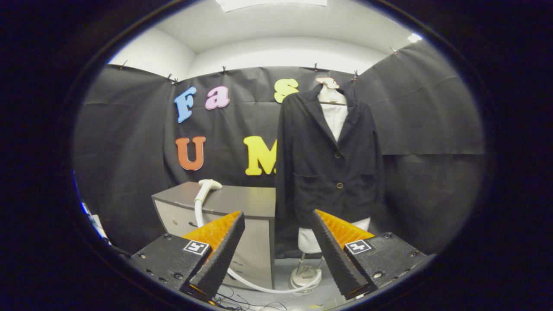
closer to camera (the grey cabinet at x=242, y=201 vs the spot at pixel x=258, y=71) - the grey cabinet at x=242, y=201
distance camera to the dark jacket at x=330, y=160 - 0.497 metres
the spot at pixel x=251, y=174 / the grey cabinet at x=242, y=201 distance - 0.506 metres
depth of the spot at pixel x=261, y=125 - 0.995 metres
